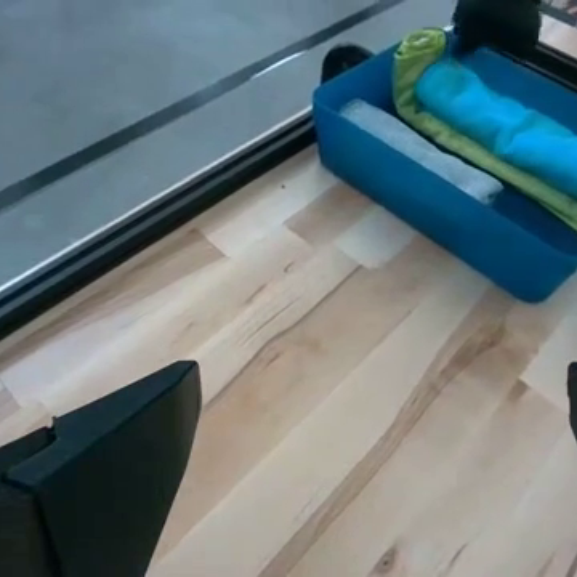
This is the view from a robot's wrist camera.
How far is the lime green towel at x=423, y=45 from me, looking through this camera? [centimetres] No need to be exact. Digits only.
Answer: 46
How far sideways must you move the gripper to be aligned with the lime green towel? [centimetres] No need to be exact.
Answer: 6 to the right
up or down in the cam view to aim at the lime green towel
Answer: up
